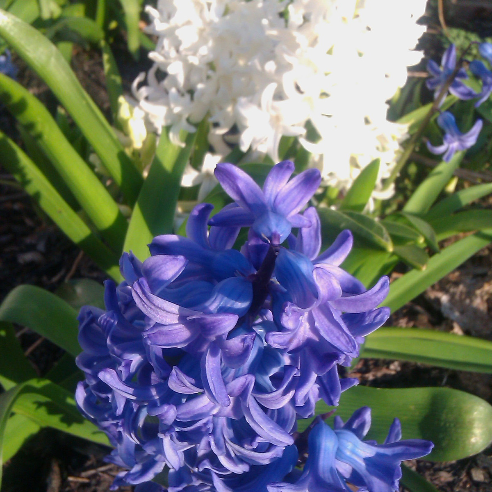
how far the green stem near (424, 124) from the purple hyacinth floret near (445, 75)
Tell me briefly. About 3.0 centimetres, straight-line.
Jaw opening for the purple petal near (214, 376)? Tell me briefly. Probably around 0.6 centimetres.
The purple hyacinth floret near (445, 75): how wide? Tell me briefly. Roughly 2.9 centimetres.
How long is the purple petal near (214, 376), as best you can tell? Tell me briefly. Roughly 1.8 centimetres at its longest.
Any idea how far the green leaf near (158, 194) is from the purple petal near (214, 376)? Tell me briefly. Roughly 15.9 centimetres in a straight line.
